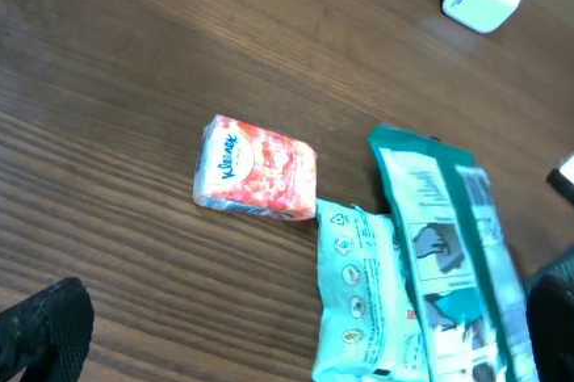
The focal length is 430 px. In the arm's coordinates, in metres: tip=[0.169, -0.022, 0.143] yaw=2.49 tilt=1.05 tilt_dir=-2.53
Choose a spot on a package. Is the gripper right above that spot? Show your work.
Package: pixel (456, 255)
Going straight down, the gripper lands at: (160, 349)
Offset right in the picture ≈ 0.173 m
Offset up in the picture ≈ 0.062 m
Picture right, in the arm's axes = (cos(yaw), sin(yaw)) = (cos(2.49), sin(2.49)) = (-0.795, 0.606)
Picture up, in the arm's axes = (-sin(yaw), cos(yaw)) = (-0.606, -0.795)
Move = offset right × picture right + offset up × picture up = 0.173 × (-0.795, 0.606) + 0.062 × (-0.606, -0.795) = (-0.175, 0.056) m
Goal = tip + move = (0.169, -0.022) + (-0.175, 0.056) = (-0.006, 0.034) m
Distance to move = √((-0.175)² + 0.056²) = 0.184 m
Lined up (within 0.02 m)? 0.184 ≥ 0.02, so no
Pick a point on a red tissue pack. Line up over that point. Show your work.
Red tissue pack: pixel (256, 168)
Going straight down, the gripper lands at: (160, 349)
Offset right in the picture ≈ 0.032 m
Offset up in the picture ≈ 0.098 m
Picture right, in the arm's axes = (cos(yaw), sin(yaw)) = (cos(2.49), sin(2.49)) = (-0.795, 0.606)
Picture up, in the arm's axes = (-sin(yaw), cos(yaw)) = (-0.606, -0.795)
Move = offset right × picture right + offset up × picture up = 0.032 × (-0.795, 0.606) + 0.098 × (-0.606, -0.795) = (-0.085, -0.059) m
Goal = tip + move = (0.169, -0.022) + (-0.085, -0.059) = (0.084, -0.081) m
Distance to move = √((-0.085)² + (-0.059)²) = 0.103 m
Lined up before the move (within 0.02 m)? 0.103 ≥ 0.02, so no
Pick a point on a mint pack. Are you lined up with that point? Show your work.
Mint pack: pixel (359, 293)
Going straight down, the gripper lands at: (160, 349)
Offset right in the picture ≈ 0.102 m
Offset up in the picture ≈ 0.033 m
Picture right, in the arm's axes = (cos(yaw), sin(yaw)) = (cos(2.49), sin(2.49)) = (-0.795, 0.606)
Picture up, in the arm's axes = (-sin(yaw), cos(yaw)) = (-0.606, -0.795)
Move = offset right × picture right + offset up × picture up = 0.102 × (-0.795, 0.606) + 0.033 × (-0.606, -0.795) = (-0.101, 0.036) m
Goal = tip + move = (0.169, -0.022) + (-0.101, 0.036) = (0.068, 0.014) m
Distance to move = √((-0.101)² + 0.036²) = 0.107 m
Lined up (within 0.02 m)? 0.107 ≥ 0.02, so no
